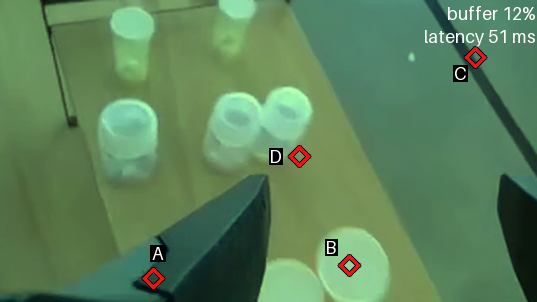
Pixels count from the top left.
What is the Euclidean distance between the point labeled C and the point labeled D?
1855 millimeters
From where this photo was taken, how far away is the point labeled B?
282 millimeters
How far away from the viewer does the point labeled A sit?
65 millimeters
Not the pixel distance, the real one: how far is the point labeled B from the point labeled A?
231 millimeters
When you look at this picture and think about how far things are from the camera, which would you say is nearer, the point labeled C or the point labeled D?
the point labeled D
